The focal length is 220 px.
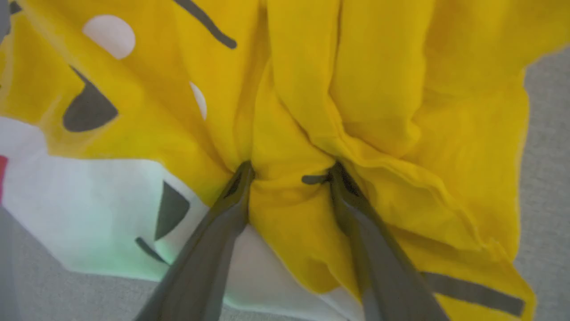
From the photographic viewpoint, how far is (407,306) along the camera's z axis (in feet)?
0.17
